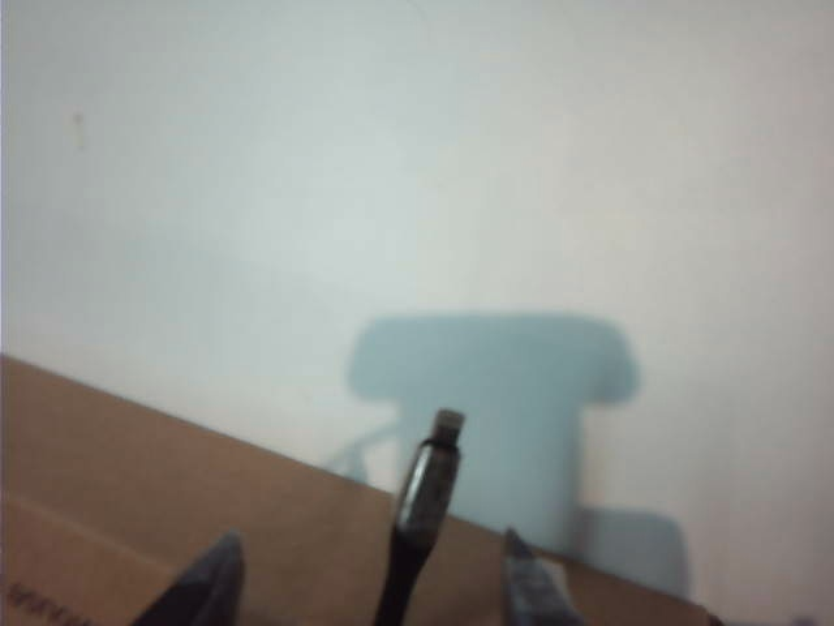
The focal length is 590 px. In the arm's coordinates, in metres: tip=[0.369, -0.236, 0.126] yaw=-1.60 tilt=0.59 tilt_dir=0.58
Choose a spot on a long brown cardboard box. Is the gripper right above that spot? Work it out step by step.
Long brown cardboard box: pixel (120, 488)
Going straight down, the gripper lands at: (433, 495)
Error right in the image ~ -0.092 m
Error up in the image ~ -0.013 m
Image right, in the arm's axes = (cos(yaw), sin(yaw)) = (cos(-1.60), sin(-1.60)) = (-0.029, -1.000)
Image up, in the arm's axes = (-sin(yaw), cos(yaw)) = (1.000, -0.029)
Move = error right * image right + error up * image up = -0.092 * (-0.029, -1.000) + (-0.013) * (1.000, -0.029) = (-0.010, 0.092) m
Target = tip + move = (0.369, -0.236) + (-0.010, 0.092) = (0.359, -0.144) m
Distance to move = sqrt((-0.010)**2 + 0.092**2) = 0.093 m
Lined up (within 0.02 m)? 0.093 >= 0.02, so no
